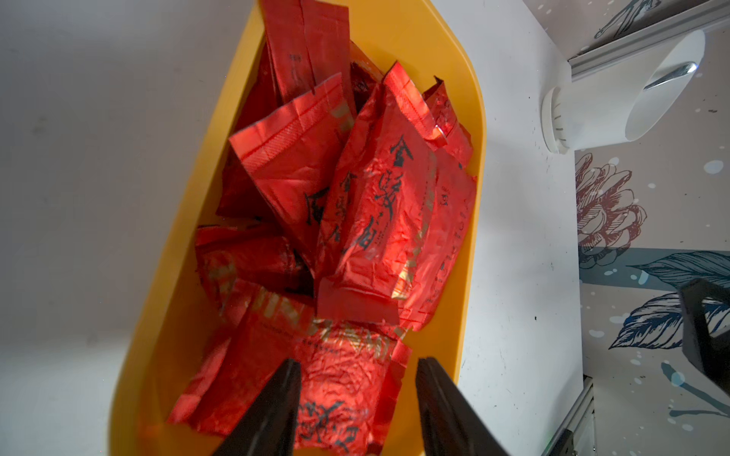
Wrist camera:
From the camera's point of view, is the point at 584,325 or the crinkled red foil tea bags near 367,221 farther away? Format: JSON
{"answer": "point at 584,325"}
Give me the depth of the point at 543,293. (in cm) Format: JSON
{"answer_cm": 44.4}
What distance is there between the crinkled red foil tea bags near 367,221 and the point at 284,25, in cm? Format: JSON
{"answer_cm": 7.6}
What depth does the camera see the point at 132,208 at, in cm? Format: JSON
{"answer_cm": 11.8}
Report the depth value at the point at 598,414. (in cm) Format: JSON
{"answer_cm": 63.0}
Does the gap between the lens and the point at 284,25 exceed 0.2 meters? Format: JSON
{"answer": false}
